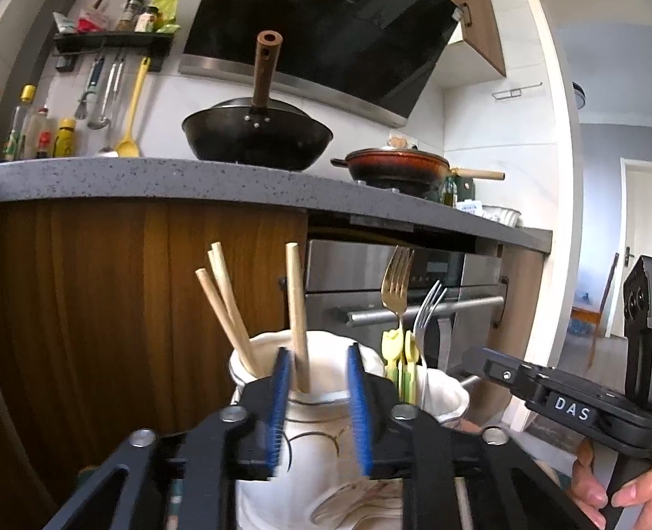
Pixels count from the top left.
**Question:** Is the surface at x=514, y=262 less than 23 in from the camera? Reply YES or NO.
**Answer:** NO

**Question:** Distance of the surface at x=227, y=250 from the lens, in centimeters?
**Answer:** 36.7 cm

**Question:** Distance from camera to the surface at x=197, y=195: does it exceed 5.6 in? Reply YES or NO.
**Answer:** YES

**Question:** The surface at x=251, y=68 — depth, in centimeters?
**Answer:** 80.1 cm

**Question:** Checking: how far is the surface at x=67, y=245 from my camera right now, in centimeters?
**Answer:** 25.6 cm

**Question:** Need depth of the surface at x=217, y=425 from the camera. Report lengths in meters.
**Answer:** 0.073 m

